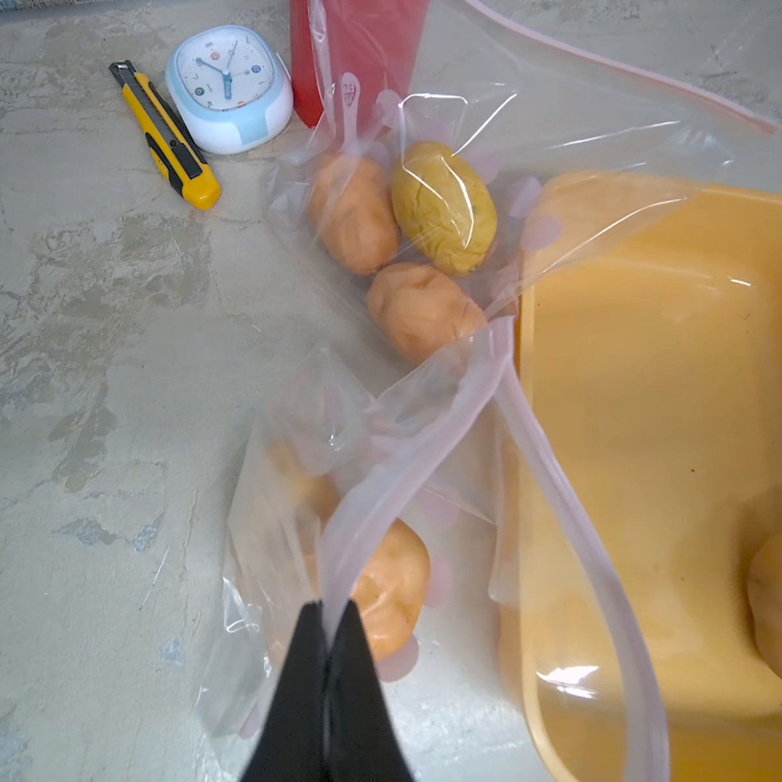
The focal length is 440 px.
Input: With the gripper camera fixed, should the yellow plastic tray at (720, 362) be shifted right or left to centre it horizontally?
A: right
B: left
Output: B
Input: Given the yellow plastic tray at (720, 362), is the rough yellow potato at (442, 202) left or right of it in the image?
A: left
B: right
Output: A
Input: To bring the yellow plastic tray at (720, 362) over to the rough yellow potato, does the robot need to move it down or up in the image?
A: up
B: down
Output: A
